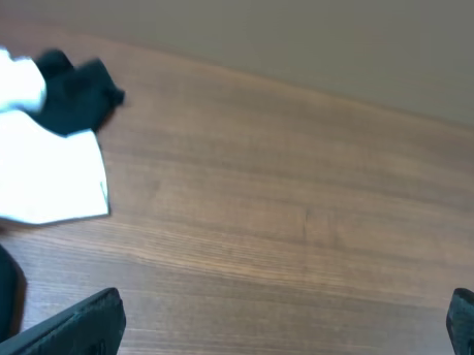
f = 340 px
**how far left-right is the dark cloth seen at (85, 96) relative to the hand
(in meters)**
Left by 0.244 m.

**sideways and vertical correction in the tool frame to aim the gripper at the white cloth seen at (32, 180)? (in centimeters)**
Left by 23.6 cm / down by 5.7 cm.

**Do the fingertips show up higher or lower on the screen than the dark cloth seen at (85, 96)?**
Lower.

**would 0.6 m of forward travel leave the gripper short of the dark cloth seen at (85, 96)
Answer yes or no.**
No.

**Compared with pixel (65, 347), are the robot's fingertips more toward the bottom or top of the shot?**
Top.

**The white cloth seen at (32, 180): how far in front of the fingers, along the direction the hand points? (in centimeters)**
About 20.6 cm.

